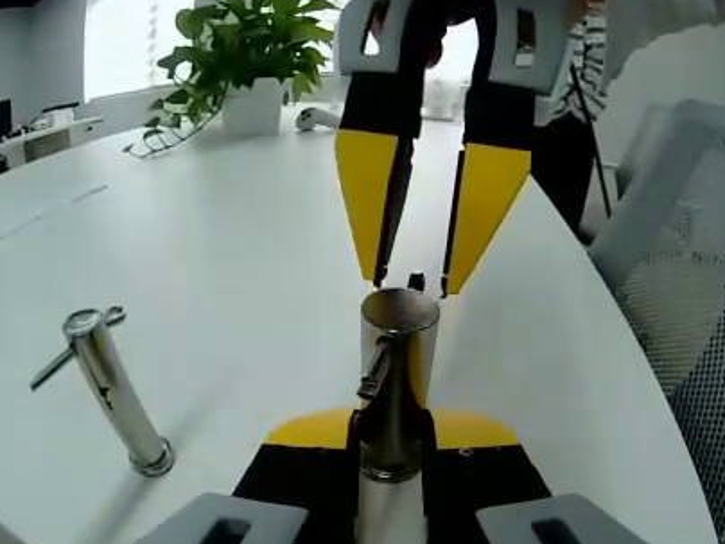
**Say whether point x=112, y=103 sits closer to the lens than point x=304, y=209 does.**
No.

**Say whether point x=578, y=316 sits closer to the lens than point x=397, y=408 does.**
No.

**Say whether point x=200, y=185 sits closer to the lens than point x=225, y=537 does.**
No.

**Compute the depth of point x=153, y=193 in camera coordinates. Spell it out.**
Forty centimetres.

